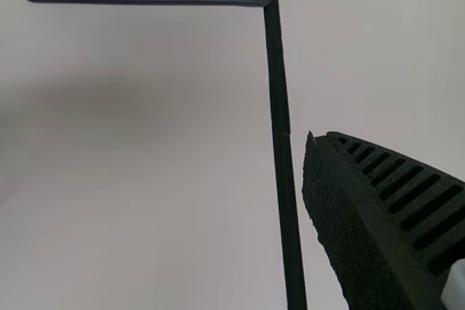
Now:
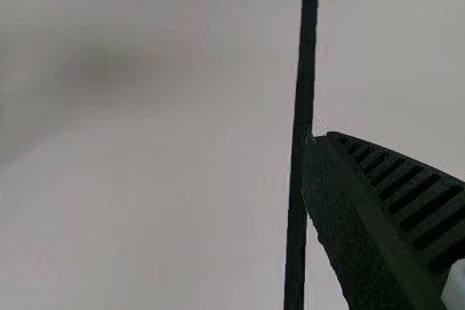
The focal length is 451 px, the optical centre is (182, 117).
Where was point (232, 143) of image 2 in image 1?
[216, 154]
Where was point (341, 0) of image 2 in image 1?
[300, 8]
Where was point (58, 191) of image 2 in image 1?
[58, 222]
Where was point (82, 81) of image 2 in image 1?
[69, 117]
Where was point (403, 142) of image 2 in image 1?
[378, 129]
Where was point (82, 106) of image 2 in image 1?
[72, 140]
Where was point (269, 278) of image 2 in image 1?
[269, 276]
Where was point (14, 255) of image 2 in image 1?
[23, 289]
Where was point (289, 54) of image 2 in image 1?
[259, 64]
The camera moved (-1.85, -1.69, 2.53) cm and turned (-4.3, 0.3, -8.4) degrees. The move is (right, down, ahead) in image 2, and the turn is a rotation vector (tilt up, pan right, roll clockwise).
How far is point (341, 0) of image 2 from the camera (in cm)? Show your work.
In image 1: (300, 8)
Lens distortion: small
With the camera's turn undone = (300, 8) rotated by (4.3, -0.3, 8.4) degrees = (317, -9)
Disparity in x = 317 − 341 = -24 px
Pixels from centre = 317 − 182 = 135 px
Depth = (focal length × move right − pixels from centre × move ahead) / disparity = (451 × (-1.85) − 135 × 2.53) / (-24) = (-834.35 − 341.55) / (-24) = -1175.9 / (-24) = 49.0 cm
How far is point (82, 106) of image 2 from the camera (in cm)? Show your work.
In image 1: (72, 140)
Lens distortion: small
With the camera's turn undone = (72, 140) rotated by (4.3, -0.3, 8.4) degrees = (70, 90)
Disparity in y = 90 − 106 = -16 px
Pixels from centre = 90 − 117 = -27 px
Depth = (focal length × move down − pixels from centre × move ahead) / disparity = (451 × (-1.69) − (-27) × 2.53) / (-16) = (-762.19 − (-68.31)) / (-16) = -693.88 / (-16) = 43.4 cm
